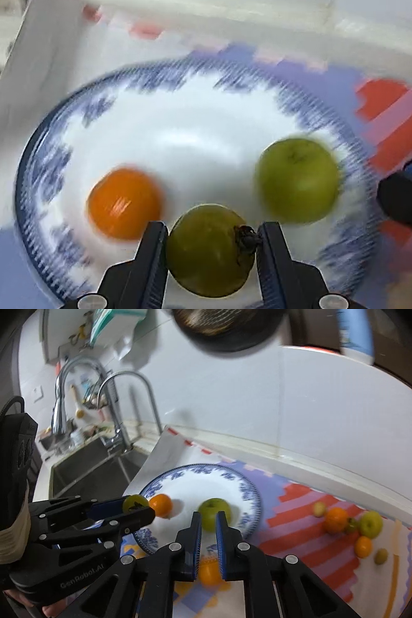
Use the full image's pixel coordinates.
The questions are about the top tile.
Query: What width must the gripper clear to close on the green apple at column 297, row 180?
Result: Approx. 0.049 metres.
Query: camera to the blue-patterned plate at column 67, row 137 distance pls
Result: Approx. 0.236 metres.
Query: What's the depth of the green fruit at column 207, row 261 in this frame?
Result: Approx. 0.103 metres.
